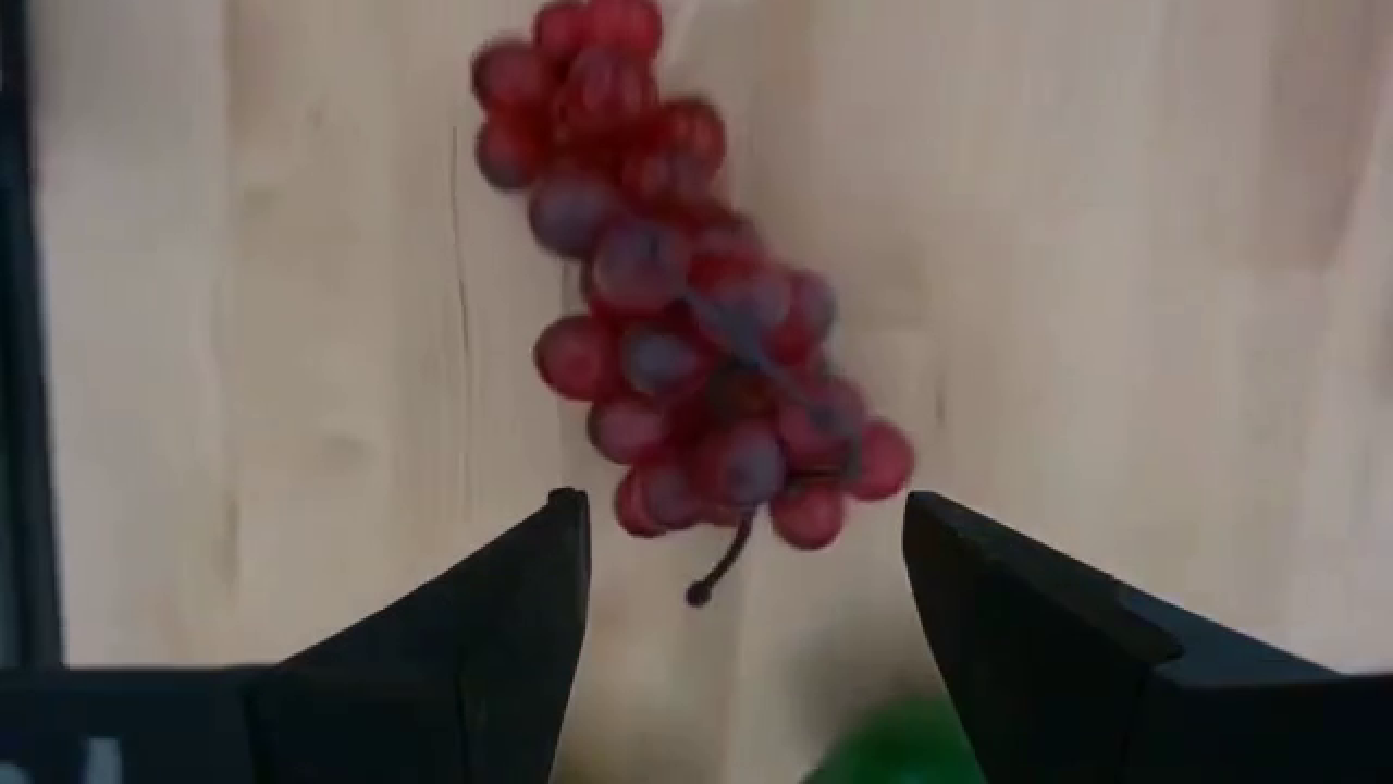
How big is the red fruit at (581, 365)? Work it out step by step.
Real span ≈ 1.8 cm
Opposite edges: (559, 320), (599, 400)
Span in pixels = √((599 − 559)² + (400 − 320)²) = 89 px
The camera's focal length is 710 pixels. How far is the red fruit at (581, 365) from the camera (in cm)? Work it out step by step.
Distance = focal length × real span / span in pixels = 710 × 1.8 / 89 = 14.4 cm
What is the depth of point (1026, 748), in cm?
7.6
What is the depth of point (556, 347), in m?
0.140
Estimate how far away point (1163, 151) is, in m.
0.161
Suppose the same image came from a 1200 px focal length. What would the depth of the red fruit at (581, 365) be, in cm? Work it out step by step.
Distance = focal length × real span / span in pixels = 1200 × 1.8 / 89 = 24.3 cm
